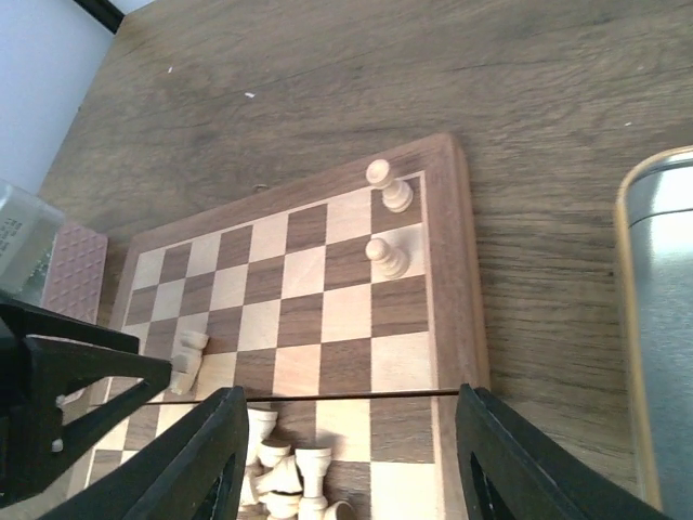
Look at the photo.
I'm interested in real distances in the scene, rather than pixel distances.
What is the direct line distance between the spot at pixel (523,471) and the spot at pixel (219,132)? Roughly is fine. 41 centimetres.
What is the direct line distance between the spot at pixel (540,234) and the spot at pixel (532,183)? Roughly is fine. 3 centimetres.
What is the direct line distance between the spot at pixel (259,376) and the spot at pixel (500,164)? Roughly is fine. 19 centimetres.
Tell me the distance between the camera and the spot at pixel (219,132). Roughly is fine. 41 centimetres.
Is the spot at pixel (580,312) nearer than 30 centimetres to the camera or not? Yes.
